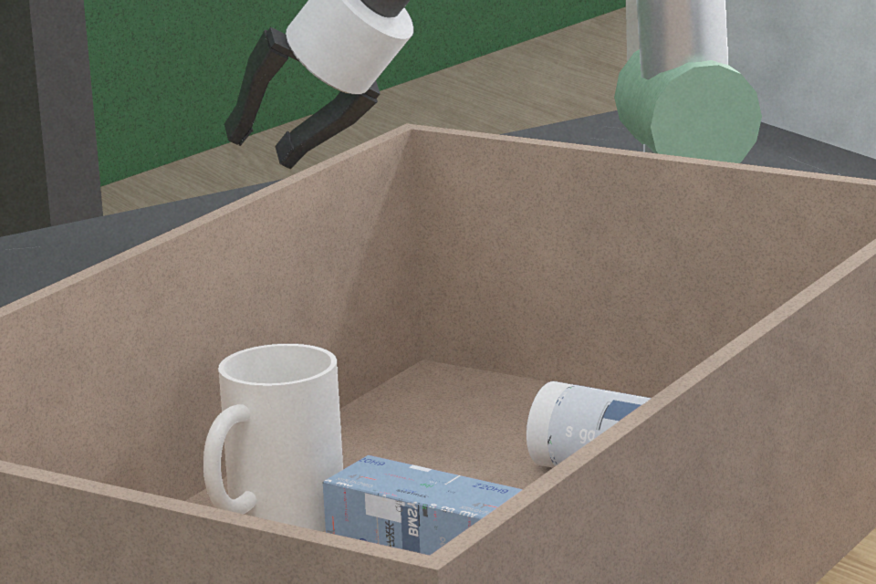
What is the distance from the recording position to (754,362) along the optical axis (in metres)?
1.330

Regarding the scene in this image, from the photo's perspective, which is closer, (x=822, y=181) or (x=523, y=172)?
(x=822, y=181)

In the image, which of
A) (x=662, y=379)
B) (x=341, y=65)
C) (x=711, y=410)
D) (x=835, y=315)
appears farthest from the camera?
(x=341, y=65)

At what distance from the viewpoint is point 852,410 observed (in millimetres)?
1455

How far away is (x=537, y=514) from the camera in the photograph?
115.1cm

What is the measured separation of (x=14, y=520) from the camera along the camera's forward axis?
1211mm

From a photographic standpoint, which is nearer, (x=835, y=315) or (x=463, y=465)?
(x=835, y=315)

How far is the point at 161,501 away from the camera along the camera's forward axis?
1.164 m

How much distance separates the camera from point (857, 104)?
7.365ft

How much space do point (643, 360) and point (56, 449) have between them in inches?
16.78

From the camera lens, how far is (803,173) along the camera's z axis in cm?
160.8

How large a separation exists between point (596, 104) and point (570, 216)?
4.240 metres

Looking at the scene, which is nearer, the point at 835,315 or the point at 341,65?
the point at 835,315

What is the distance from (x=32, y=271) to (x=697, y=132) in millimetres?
538

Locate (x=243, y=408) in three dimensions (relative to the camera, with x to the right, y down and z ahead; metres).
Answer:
(-0.113, 0.068, 1.500)

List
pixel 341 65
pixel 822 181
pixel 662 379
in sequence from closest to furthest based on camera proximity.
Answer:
pixel 822 181
pixel 662 379
pixel 341 65

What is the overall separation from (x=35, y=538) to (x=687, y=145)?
2.810ft

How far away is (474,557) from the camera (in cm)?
110.6

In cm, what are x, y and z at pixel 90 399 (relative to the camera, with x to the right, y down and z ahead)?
(-20.1, 6.2, 149.3)

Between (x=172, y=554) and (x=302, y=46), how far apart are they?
29.23 inches

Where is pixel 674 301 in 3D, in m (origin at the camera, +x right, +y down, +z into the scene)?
(0.154, 0.006, 1.679)

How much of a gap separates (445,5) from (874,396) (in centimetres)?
484.5

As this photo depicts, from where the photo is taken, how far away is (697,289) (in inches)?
65.63
